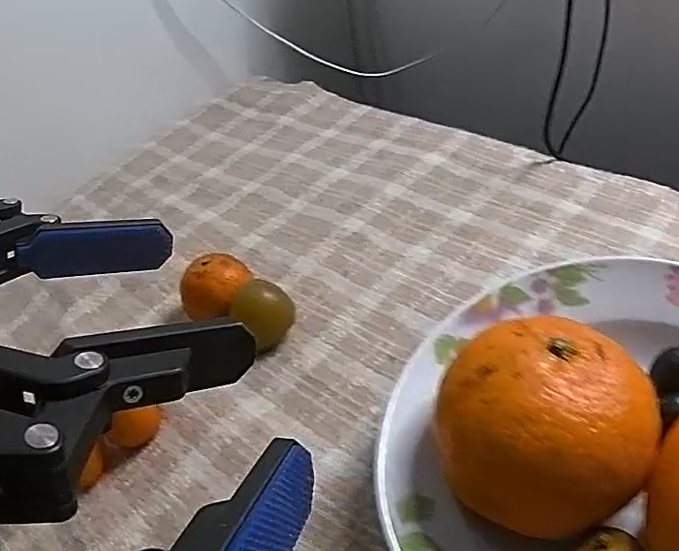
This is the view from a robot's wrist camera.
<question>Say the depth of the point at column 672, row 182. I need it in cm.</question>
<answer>About 42.8 centimeters from the camera.</answer>
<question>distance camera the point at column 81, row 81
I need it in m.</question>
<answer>Roughly 0.433 meters.</answer>
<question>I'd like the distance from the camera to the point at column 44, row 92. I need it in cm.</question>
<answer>Looks like 41.1 centimeters.</answer>
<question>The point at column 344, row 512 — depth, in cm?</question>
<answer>I'd estimate 20.3 centimeters.</answer>
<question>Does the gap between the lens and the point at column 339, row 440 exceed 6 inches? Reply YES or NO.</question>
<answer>YES</answer>
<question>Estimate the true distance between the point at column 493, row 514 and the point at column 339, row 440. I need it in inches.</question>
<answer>approx 3.4 inches</answer>
